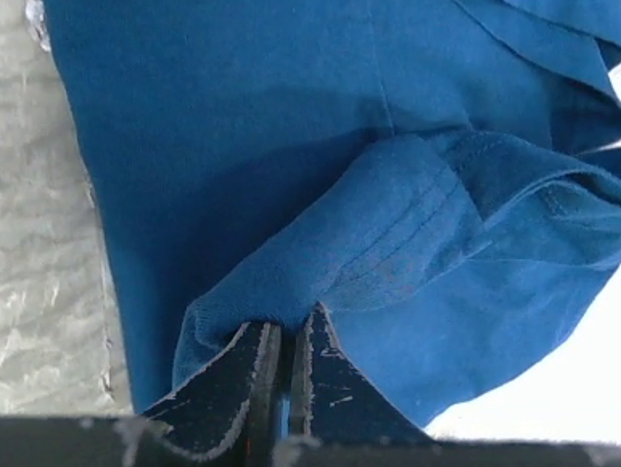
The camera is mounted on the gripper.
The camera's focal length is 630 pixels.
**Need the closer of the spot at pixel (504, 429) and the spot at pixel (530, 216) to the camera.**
The spot at pixel (530, 216)

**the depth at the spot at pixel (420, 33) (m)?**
About 0.197 m

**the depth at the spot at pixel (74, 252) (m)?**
About 0.172 m

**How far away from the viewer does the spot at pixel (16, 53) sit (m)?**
About 0.144 m

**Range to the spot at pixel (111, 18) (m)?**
About 0.149 m

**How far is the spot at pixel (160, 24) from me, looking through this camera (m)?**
About 0.155 m

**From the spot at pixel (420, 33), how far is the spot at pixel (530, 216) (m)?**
About 0.069 m

